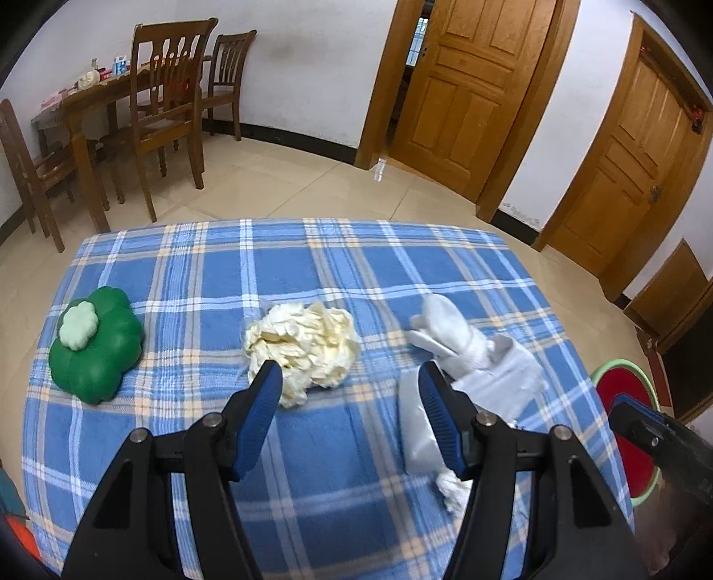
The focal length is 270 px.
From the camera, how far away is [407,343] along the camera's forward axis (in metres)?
0.209

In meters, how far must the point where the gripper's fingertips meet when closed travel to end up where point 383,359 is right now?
0.069

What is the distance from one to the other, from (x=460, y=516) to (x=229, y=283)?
0.246 m

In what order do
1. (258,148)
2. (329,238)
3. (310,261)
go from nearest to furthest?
(310,261), (329,238), (258,148)

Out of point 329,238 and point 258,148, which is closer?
point 329,238

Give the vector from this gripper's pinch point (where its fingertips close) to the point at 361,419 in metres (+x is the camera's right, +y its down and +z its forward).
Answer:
(0.005, 0.045, 0.032)

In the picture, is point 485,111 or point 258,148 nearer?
point 485,111

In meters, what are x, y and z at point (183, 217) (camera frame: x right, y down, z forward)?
(-0.822, -0.374, 1.105)

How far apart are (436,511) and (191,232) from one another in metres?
0.318

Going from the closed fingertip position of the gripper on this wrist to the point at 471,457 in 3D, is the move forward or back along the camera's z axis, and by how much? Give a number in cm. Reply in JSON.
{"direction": "back", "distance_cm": 6.9}

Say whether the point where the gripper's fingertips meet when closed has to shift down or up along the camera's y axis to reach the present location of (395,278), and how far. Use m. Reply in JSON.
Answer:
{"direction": "up", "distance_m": 0.050}

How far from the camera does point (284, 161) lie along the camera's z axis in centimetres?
163.0

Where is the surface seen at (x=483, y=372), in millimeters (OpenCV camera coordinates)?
(81, 48, 151)

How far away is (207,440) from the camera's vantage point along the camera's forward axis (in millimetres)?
63

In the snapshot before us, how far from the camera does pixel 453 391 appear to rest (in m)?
0.092

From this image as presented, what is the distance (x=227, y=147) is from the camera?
1682 millimetres

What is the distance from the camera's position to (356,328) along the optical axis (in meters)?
0.209

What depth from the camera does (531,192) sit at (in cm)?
136.5

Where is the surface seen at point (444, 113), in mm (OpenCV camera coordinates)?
(634, -1267, 1534)

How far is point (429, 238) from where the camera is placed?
0.311m

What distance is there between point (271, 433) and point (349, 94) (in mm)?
1842

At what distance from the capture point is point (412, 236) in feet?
1.002

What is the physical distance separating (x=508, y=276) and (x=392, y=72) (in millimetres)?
1605

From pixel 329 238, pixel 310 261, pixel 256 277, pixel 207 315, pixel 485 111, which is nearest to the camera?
pixel 207 315

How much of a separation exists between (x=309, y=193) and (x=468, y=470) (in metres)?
1.486

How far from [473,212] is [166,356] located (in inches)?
73.79
